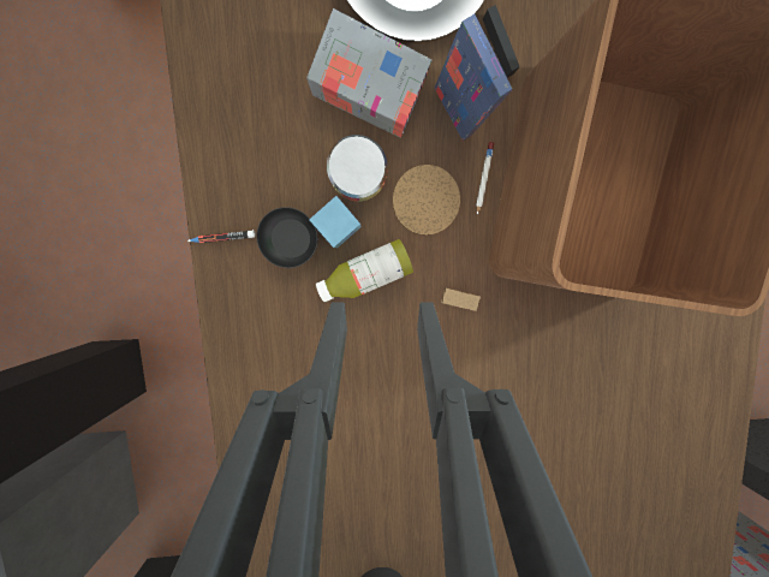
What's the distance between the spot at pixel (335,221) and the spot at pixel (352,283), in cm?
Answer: About 8.7cm.
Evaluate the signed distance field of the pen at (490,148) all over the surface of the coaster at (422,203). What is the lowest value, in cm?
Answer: About 2.6cm.
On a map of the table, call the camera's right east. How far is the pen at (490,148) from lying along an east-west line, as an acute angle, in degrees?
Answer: About 81 deg.
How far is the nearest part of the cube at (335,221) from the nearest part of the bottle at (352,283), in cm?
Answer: About 2.5cm.
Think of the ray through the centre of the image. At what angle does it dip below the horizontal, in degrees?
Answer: About 82 deg.
